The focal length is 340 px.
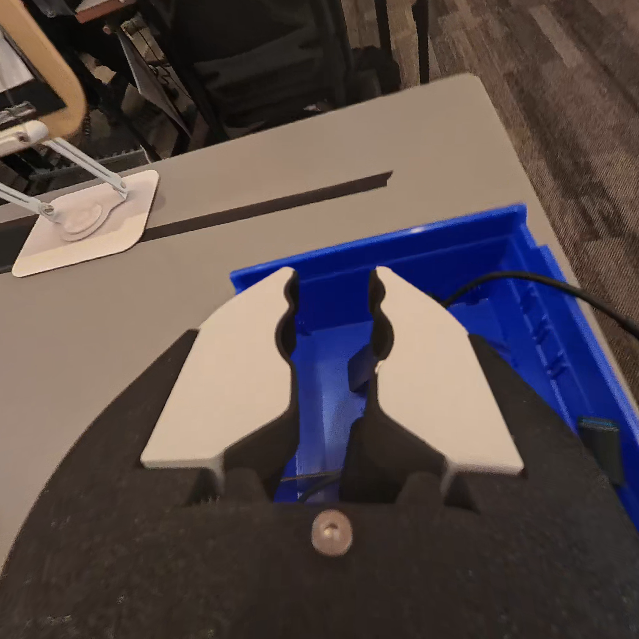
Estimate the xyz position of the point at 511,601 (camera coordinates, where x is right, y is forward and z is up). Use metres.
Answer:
(0.024, 0.044, -0.035)

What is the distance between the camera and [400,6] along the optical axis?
6.544 ft

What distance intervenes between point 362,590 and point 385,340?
59 millimetres

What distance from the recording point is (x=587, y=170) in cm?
113.3

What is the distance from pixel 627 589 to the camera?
0.048 m

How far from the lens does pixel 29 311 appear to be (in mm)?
482

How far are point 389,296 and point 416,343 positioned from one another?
0.075 feet

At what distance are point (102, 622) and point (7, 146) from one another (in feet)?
1.613

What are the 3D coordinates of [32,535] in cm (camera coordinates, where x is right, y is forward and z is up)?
(-4.3, 5.6, -3.2)

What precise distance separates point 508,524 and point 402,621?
23 mm

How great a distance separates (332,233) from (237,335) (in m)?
0.310

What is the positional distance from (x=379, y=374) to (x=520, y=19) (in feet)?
7.909

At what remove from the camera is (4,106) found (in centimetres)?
34.7

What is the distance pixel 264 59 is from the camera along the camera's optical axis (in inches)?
39.52

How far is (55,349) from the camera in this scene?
0.434 meters

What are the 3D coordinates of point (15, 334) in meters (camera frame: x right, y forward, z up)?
(-0.393, 0.468, -0.017)

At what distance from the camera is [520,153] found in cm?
125.1

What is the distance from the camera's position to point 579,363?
0.583 ft
